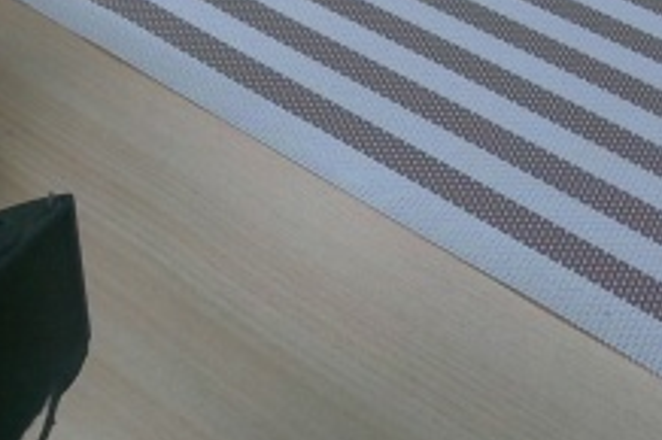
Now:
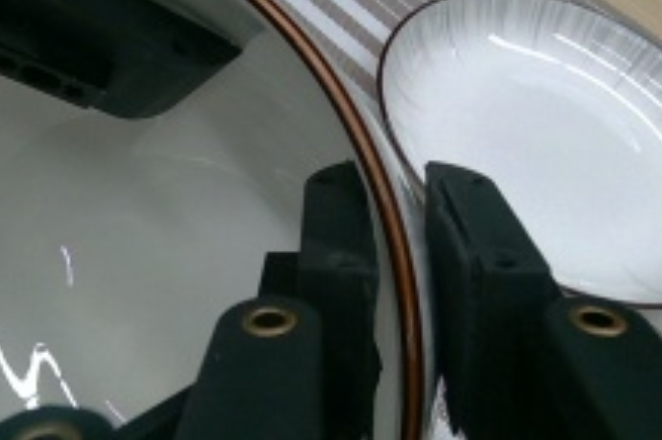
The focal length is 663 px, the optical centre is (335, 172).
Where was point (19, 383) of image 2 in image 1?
out of view
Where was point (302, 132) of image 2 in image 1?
out of view
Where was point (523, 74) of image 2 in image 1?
out of view
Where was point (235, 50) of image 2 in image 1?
out of view
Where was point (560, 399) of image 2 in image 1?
on the gripper
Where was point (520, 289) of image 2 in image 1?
on the gripper
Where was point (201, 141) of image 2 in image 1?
out of view
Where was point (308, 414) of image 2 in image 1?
on the gripper
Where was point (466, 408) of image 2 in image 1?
on the gripper
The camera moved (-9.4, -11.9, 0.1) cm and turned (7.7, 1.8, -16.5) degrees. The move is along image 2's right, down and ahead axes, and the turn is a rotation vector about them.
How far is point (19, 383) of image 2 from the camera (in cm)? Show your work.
In image 1: out of view, so can't triangulate
Depth by eye ~ 13.6 cm
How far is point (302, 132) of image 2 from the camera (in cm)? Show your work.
In image 1: out of view, so can't triangulate
Depth by eye ~ 11.4 cm
